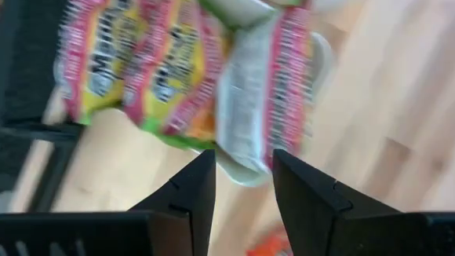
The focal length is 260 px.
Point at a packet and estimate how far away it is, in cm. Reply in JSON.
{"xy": [263, 95], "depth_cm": 18.3}
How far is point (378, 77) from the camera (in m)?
0.28
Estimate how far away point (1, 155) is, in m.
0.30
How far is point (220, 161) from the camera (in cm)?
23.7
